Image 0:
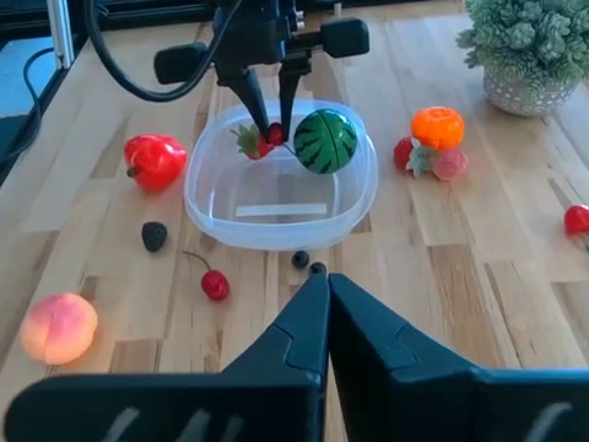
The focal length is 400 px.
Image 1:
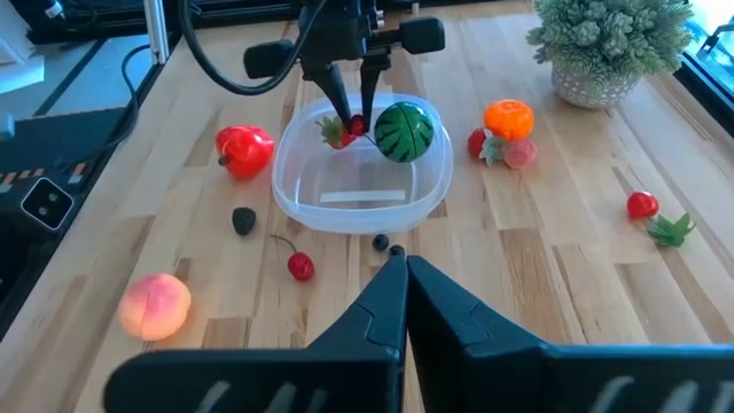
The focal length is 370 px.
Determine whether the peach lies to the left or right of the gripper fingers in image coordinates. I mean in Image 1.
Left.
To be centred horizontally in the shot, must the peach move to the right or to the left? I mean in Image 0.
Right.
